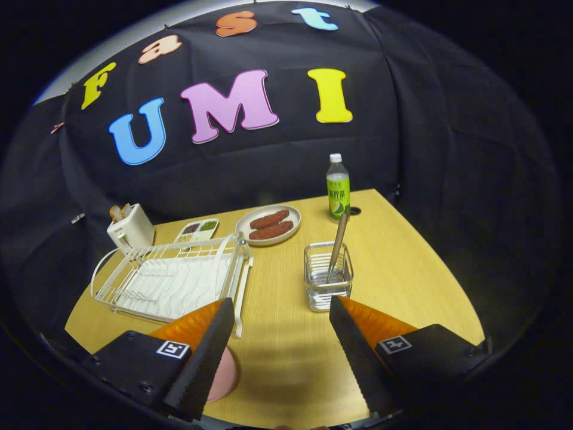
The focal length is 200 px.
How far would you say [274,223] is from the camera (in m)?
0.59

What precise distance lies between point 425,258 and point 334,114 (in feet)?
2.22

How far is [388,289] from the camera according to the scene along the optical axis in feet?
1.02

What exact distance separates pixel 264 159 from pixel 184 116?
0.40m

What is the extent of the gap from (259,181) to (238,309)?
1.921ft

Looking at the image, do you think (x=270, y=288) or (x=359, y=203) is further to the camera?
(x=359, y=203)

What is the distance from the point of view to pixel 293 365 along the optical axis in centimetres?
20.8

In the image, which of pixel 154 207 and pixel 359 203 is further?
pixel 154 207

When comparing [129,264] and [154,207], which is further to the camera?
[154,207]

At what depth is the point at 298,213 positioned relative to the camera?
585 millimetres

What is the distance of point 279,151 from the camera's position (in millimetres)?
733

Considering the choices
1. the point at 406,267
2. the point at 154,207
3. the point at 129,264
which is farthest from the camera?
the point at 154,207

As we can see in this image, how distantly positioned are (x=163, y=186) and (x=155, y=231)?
23.1 cm

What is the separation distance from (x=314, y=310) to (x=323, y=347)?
0.08m

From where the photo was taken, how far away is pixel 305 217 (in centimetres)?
61.1

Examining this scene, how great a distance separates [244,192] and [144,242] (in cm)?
45.9

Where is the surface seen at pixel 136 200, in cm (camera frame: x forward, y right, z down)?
(73.2, -71.6, -8.7)

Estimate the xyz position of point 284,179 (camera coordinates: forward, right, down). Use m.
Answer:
(0.791, -0.008, -0.167)

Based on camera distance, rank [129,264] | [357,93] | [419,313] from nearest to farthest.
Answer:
[419,313] → [129,264] → [357,93]

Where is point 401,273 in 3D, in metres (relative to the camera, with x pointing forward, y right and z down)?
(0.335, 0.239, 0.134)

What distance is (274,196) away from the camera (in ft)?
2.69

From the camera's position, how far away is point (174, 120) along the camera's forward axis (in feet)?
1.96

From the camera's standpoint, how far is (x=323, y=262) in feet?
1.18
